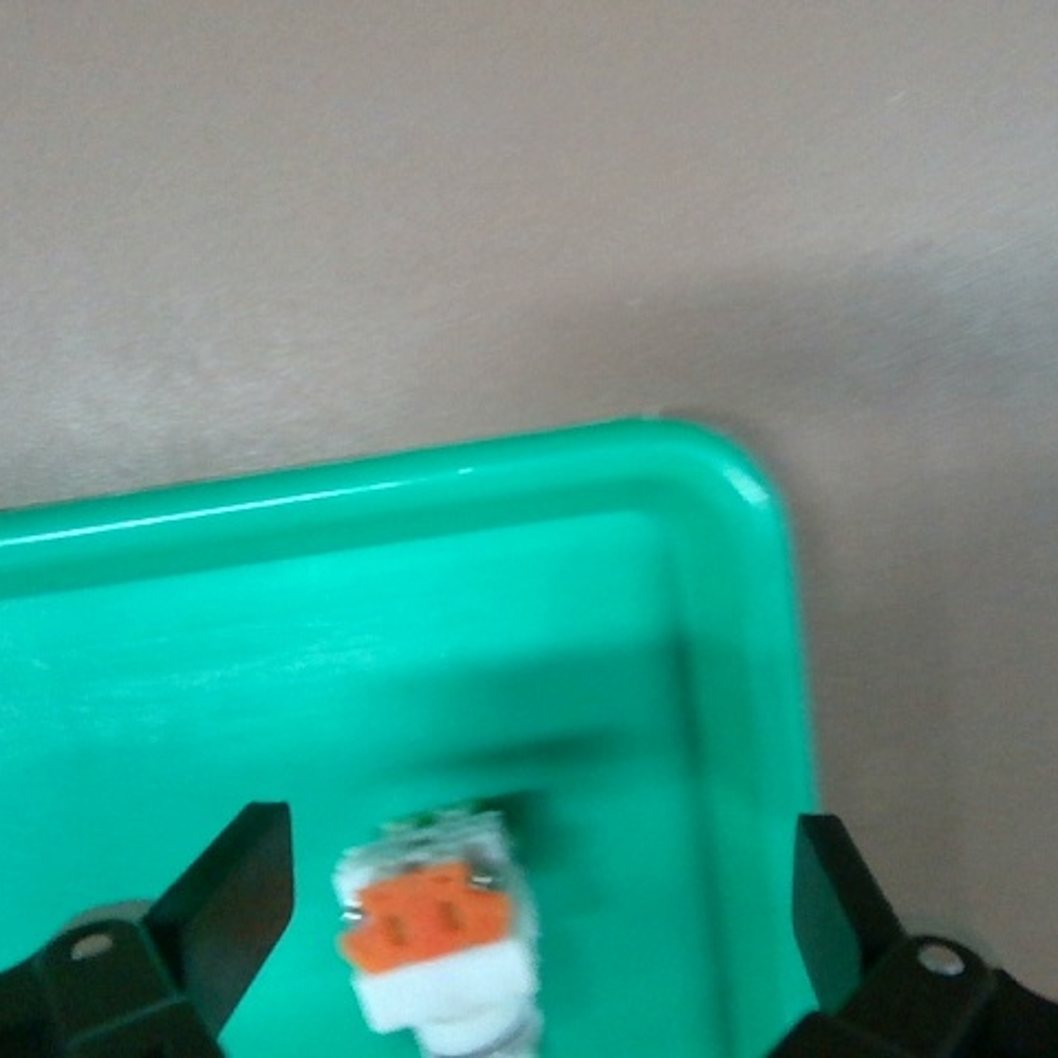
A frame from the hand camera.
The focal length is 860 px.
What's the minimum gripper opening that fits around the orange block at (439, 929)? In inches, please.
0.8 inches
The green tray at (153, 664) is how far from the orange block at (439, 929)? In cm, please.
9.0 centimeters
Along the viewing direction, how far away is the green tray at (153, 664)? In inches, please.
7.8 inches
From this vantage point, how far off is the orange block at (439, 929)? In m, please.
0.178 meters
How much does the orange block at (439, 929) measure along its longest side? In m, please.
0.035 meters
